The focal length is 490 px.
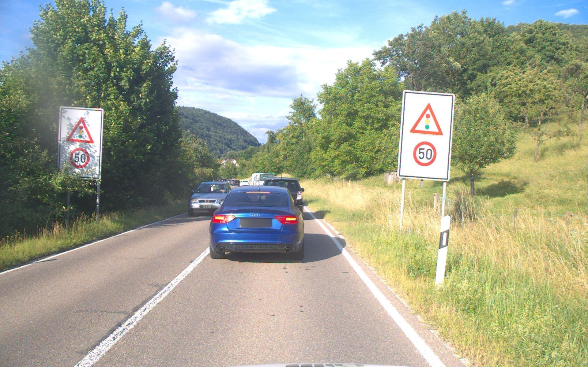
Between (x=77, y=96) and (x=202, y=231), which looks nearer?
(x=202, y=231)

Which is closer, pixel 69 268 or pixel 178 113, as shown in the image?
pixel 69 268

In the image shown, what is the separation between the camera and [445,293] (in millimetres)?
6514

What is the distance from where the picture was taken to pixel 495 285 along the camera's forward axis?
643 centimetres

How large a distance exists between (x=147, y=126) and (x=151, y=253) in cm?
1217

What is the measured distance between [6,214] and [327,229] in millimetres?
8850

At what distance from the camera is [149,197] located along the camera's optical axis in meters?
26.9

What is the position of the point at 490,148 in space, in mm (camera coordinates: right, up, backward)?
(8589, 1370, -22144)

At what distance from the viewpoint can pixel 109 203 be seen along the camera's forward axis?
1832 centimetres

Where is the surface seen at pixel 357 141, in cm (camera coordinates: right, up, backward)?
(562, 358, -4772)

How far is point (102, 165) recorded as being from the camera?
565 inches

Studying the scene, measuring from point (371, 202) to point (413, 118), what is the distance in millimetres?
11188

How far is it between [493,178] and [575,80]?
19274mm

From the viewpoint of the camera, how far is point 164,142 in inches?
834

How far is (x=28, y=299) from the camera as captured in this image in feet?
20.3

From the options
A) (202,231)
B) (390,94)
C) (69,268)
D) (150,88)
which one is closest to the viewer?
(69,268)

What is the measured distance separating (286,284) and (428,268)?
2.47 m

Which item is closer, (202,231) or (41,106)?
(202,231)

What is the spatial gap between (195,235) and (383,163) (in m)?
29.7

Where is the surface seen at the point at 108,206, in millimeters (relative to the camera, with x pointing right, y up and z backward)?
(-7108, -940, -18464)

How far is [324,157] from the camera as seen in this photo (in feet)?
171

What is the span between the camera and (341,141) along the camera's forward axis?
48.4 meters

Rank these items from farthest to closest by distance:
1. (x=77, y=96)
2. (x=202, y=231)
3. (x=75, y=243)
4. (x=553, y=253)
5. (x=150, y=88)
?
(x=150, y=88) → (x=77, y=96) → (x=202, y=231) → (x=75, y=243) → (x=553, y=253)
